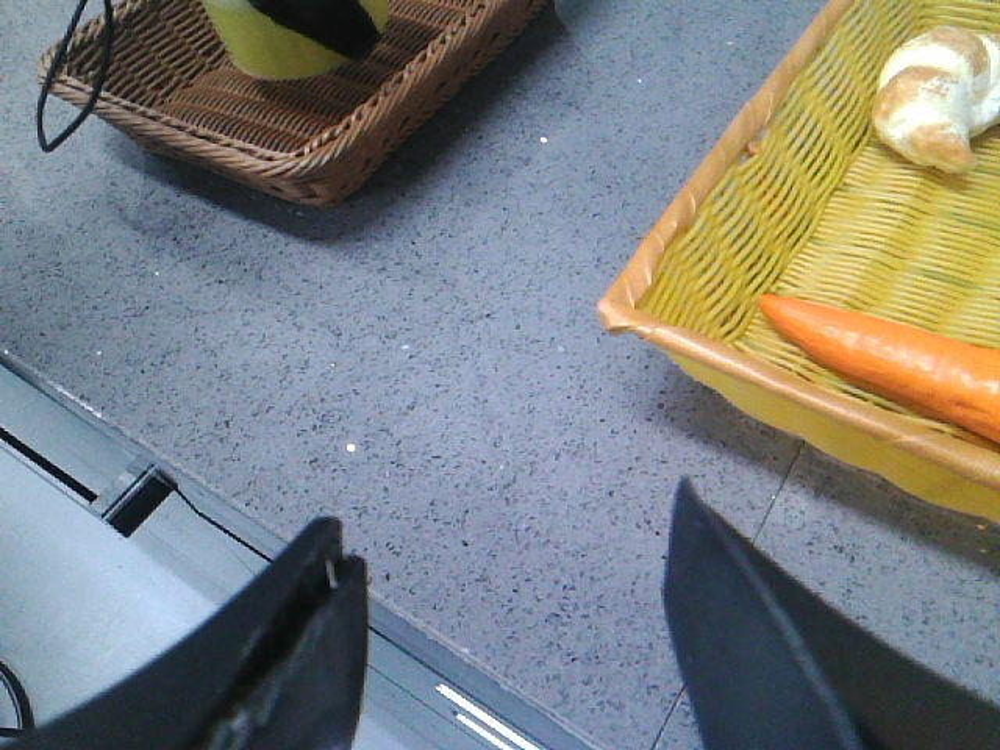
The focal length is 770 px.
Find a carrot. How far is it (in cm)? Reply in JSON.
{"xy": [939, 375], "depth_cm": 29.9}
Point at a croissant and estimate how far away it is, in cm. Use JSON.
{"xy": [939, 82], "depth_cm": 39.6}
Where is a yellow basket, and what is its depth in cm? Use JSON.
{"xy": [800, 207], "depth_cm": 39.7}
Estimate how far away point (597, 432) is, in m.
0.354
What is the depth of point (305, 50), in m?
0.481
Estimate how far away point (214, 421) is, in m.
0.383
